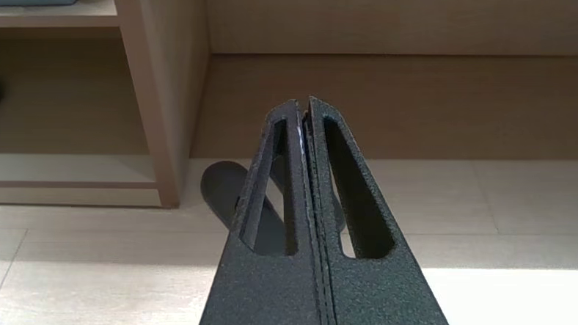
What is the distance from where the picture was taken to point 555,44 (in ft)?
4.21

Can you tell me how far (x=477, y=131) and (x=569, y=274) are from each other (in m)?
0.36

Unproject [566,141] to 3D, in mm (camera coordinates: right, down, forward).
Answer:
(619, -48, 1095)

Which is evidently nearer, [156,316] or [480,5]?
[156,316]

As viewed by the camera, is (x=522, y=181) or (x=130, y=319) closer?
(x=130, y=319)

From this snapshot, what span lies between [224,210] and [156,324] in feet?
0.77

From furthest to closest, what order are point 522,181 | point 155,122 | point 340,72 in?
point 340,72, point 522,181, point 155,122

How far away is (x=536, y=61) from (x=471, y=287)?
2.429 ft

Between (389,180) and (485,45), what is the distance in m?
0.54

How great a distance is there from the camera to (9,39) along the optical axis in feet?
3.83

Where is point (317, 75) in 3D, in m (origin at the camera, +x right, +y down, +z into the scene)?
(0.076, -0.229, 1.237)

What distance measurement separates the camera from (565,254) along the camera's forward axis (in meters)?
0.91

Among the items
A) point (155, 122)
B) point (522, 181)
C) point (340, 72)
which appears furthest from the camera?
point (340, 72)

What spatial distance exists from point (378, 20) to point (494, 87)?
0.33 m

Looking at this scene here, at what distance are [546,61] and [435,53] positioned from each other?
0.29 metres

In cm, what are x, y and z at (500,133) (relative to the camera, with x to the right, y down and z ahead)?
(48.1, -6.7, 110.8)

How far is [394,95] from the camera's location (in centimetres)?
119.0

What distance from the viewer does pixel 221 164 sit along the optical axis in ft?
3.28

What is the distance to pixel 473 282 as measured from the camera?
86.1cm

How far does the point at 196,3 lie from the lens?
106.2cm

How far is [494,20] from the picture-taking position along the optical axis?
1228 millimetres

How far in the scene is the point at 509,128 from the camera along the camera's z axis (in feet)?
3.67

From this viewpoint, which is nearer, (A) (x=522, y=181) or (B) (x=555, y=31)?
(A) (x=522, y=181)
